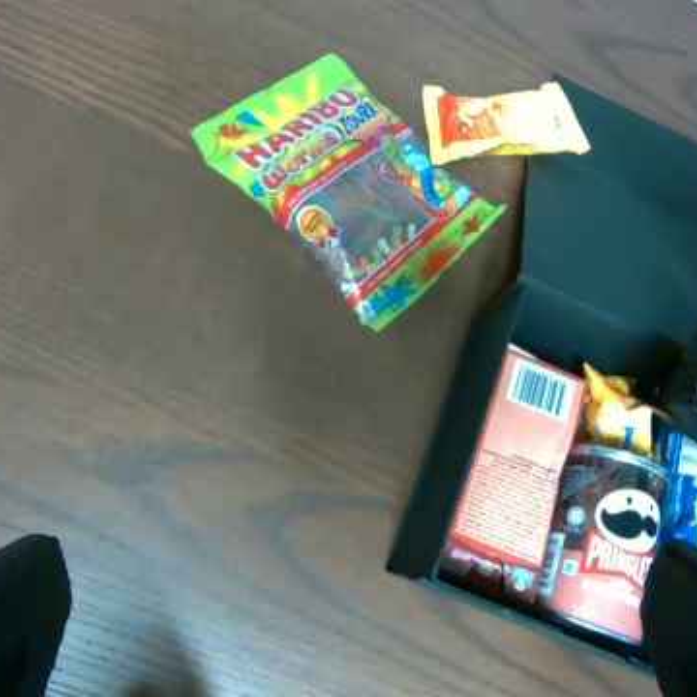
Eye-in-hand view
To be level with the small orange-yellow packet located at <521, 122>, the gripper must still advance 42.8cm.
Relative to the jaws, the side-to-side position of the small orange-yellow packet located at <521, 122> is 12.7cm right.
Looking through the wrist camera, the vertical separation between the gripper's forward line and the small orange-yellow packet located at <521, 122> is 1.8cm up.
